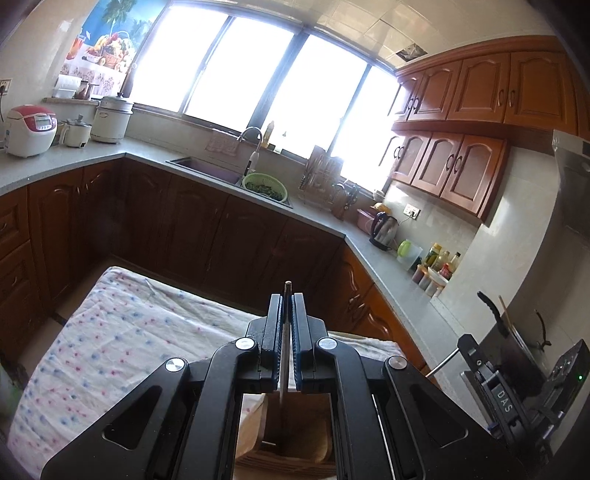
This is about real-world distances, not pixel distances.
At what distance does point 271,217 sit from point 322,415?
44.22 inches

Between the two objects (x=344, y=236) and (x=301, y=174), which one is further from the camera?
(x=301, y=174)

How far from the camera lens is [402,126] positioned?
140.8 centimetres

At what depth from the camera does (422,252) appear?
130.7 centimetres

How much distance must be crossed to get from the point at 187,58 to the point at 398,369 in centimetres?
230.7

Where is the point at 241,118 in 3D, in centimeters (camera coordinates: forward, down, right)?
(169.2, -103.7, -35.8)

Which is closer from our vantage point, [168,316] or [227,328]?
[168,316]

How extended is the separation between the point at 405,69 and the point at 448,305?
182.5cm

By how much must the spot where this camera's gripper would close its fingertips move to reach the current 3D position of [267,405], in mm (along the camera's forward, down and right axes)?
(48, 123, -16)

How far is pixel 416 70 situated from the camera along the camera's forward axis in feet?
3.830

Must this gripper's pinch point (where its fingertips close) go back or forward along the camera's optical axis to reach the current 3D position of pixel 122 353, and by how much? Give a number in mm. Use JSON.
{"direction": "forward", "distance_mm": 126}

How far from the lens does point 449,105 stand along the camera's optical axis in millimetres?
850

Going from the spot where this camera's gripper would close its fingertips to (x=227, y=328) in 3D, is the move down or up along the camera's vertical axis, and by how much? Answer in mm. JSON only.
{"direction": "down", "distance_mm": 134}

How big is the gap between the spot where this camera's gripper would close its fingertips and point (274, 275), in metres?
1.291

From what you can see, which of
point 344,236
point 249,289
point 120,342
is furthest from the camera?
point 249,289

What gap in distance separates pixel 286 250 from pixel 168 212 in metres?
0.736

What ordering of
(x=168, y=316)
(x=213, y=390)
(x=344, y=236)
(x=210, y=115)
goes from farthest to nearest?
(x=210, y=115), (x=344, y=236), (x=168, y=316), (x=213, y=390)

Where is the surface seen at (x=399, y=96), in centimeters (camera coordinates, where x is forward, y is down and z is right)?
(140.3, -119.5, 95.0)

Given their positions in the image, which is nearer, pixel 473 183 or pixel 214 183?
pixel 473 183

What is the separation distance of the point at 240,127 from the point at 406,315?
178.6 cm

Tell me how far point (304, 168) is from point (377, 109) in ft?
3.163

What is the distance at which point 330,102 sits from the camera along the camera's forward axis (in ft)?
5.500

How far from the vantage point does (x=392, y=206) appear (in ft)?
6.005

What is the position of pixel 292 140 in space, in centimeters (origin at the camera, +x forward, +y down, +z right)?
(176.9, -84.9, 6.9)

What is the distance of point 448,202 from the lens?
37.58 inches

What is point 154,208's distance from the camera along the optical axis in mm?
1181

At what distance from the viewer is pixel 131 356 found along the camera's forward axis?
0.262 m
